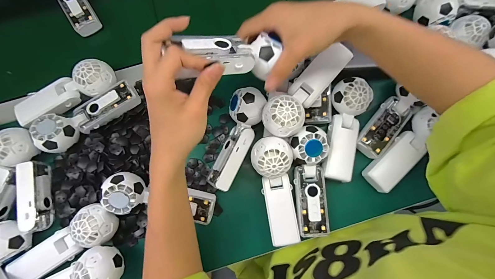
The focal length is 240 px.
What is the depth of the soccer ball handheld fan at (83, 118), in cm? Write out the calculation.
Opposite edges: (33, 143), (139, 96)
Actual span ≈ 19.4 cm
Span in the image = √((139 − 33)² + (143 − 96)²) = 116 px
Distance from the camera = focal length × actual span / span in the image = 240 × 19.4 / 116 = 40.1 cm
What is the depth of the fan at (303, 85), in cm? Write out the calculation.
Opposite edges: (337, 43), (271, 134)
Actual span ≈ 17.4 cm
Span in the image = √((337 − 271)² + (134 − 43)²) = 112 px
Distance from the camera = focal length × actual span / span in the image = 240 × 17.4 / 112 = 37.3 cm
